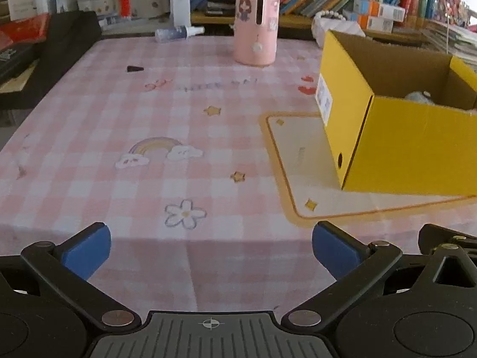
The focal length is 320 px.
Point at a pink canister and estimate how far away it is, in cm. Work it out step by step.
Position in the image: (256, 22)
Edges: (234, 20), (278, 24)
Apparent size = sqrt((278 - 234)^2 + (24 - 20)^2) = 44 px
True size: about 8.4 cm
Distance from the camera = focal length * true size / apparent size = 320 * 8.4 / 44 = 61.1 cm
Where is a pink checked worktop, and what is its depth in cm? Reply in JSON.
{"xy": [142, 127], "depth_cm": 43.7}
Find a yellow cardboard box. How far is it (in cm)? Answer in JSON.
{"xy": [420, 143], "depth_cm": 28.6}
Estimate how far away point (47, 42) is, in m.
0.632
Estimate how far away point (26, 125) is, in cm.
44.1
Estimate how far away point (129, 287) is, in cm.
32.5
